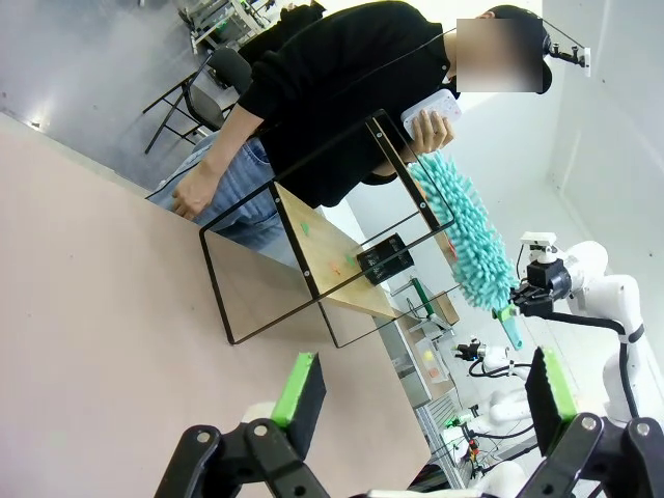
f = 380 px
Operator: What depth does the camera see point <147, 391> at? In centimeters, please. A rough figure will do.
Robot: ~41 cm
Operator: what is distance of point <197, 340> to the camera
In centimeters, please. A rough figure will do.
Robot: ~59 cm
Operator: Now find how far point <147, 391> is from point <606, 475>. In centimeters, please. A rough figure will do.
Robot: ~47 cm
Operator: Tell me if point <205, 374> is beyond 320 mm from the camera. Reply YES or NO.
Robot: YES
